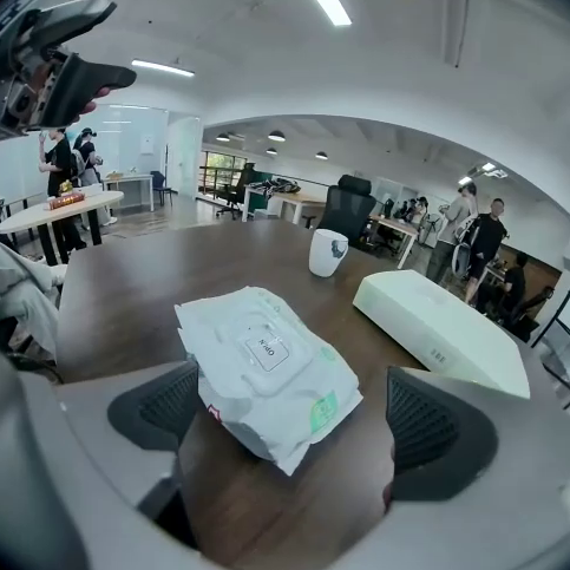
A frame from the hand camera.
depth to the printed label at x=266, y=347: 16.4cm
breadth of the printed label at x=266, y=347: 2.8cm
